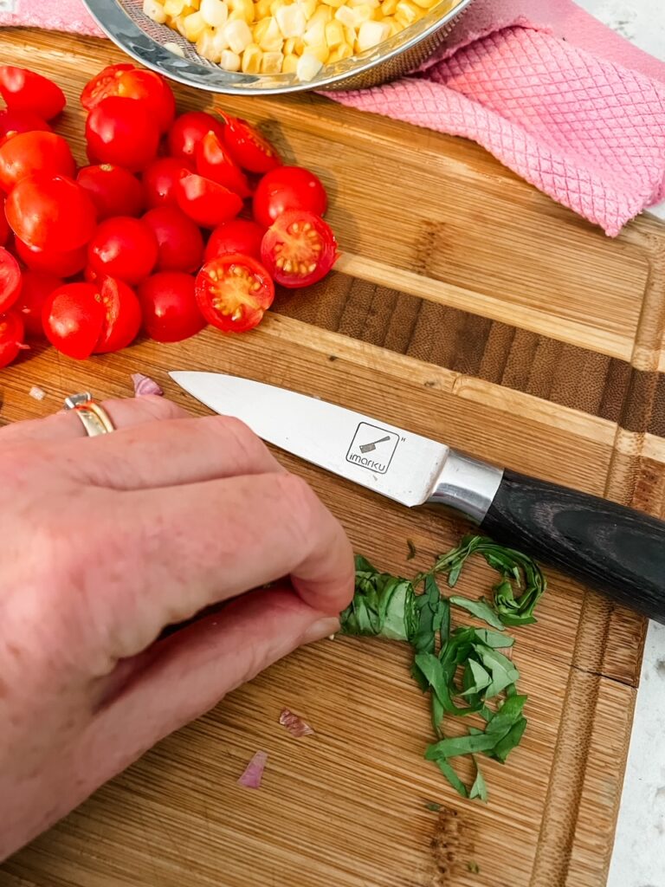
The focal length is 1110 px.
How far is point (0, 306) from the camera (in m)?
0.34
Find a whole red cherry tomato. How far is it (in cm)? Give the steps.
Location: (50, 212)
Opposite edges: (7, 197), (94, 228)
Apparent span = √((94 − 7)² + (228 − 197)²) = 92 px
Physical span ≈ 2.8 cm
Depth = focal length × physical span ÷ apparent span = 1110 × 2.8 ÷ 92 = 33.8 cm
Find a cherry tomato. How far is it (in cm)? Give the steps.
Location: (133, 89)
Opposite edges: (90, 80), (175, 102)
Apparent span = √((175 − 90)² + (102 − 80)²) = 88 px
Physical span ≈ 3.0 cm
Depth = focal length × physical span ÷ apparent span = 1110 × 3.0 ÷ 88 = 37.8 cm
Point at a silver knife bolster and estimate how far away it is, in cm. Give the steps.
Location: (467, 485)
Opposite edges: (435, 481), (496, 489)
Apparent span = √((496 − 435)² + (489 − 481)²) = 62 px
Physical span ≈ 1.8 cm
Depth = focal length × physical span ÷ apparent span = 1110 × 1.8 ÷ 62 = 32.2 cm
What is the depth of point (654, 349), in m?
0.37
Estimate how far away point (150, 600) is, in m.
0.25
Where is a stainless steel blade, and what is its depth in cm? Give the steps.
Location: (326, 435)
Opposite edges: (170, 373), (435, 480)
Apparent span = √((435 − 170)² + (480 − 373)²) = 286 px
Physical span ≈ 8.7 cm
Depth = focal length × physical span ÷ apparent span = 1110 × 8.7 ÷ 286 = 33.8 cm
